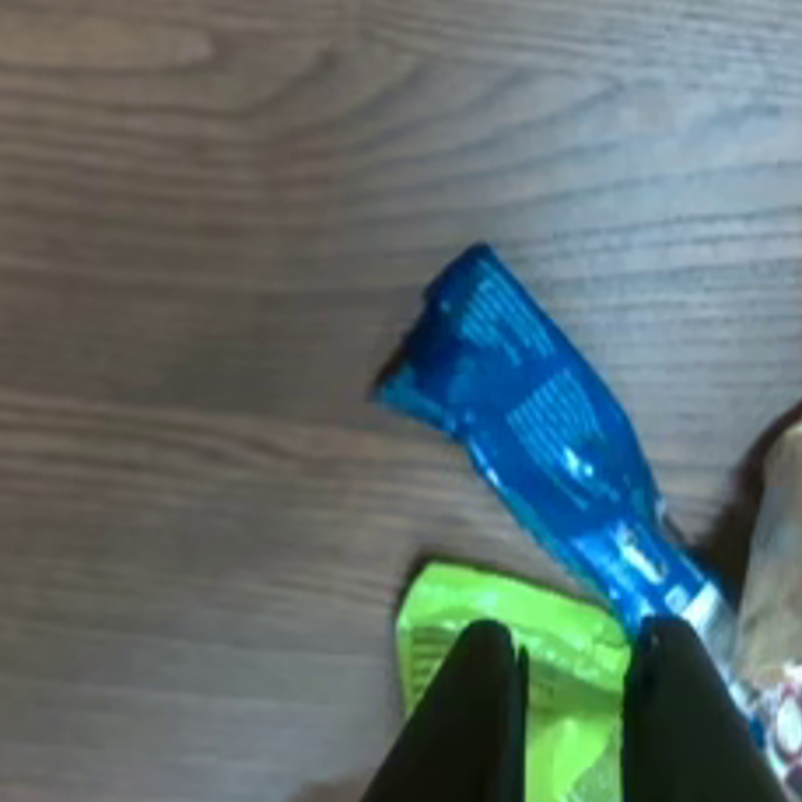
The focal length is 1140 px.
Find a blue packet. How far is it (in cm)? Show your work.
Location: (488, 379)
Endpoints: (518, 518), (628, 425)
Apparent span = sqrt((628 - 518)^2 + (518 - 425)^2) = 144 px
True span: about 4.6 cm
Depth = focal length * true span / apparent span = 1140 * 4.6 / 144 = 36.4 cm
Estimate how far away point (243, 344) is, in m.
0.377
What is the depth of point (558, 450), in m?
0.357
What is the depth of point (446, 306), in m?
0.362
